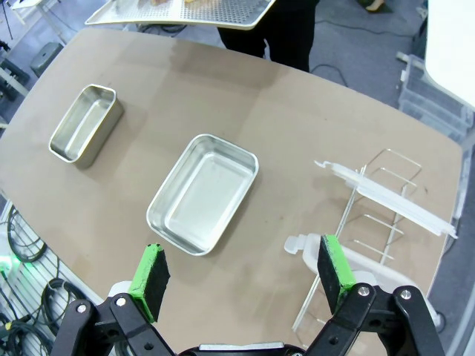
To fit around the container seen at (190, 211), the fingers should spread 0.128 metres.
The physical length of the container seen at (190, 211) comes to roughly 0.197 metres.
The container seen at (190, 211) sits 0.468 metres from the camera.
